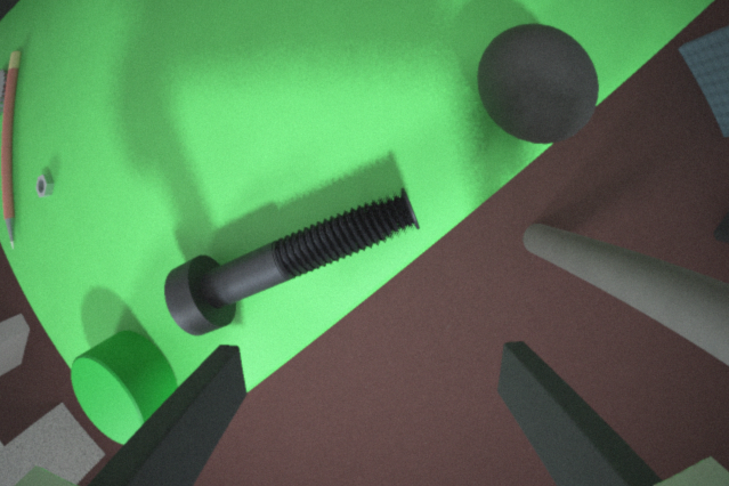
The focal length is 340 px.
Would the pen seen at (x=8, y=150) remain out ahead of the end effector after it moves 0.016 meters forward?
yes
What direction, left or right, puts the gripper in line with the bolt seen at (x=277, y=262)?
Easy: left.
Say how far the tool tip is from the nut seen at (x=48, y=185). (in m)
I'd put it at 0.211 meters.
Using the camera on the wrist, should the hand be nudged up or down to point right at the pen seen at (x=8, y=150)?
The gripper should go up.
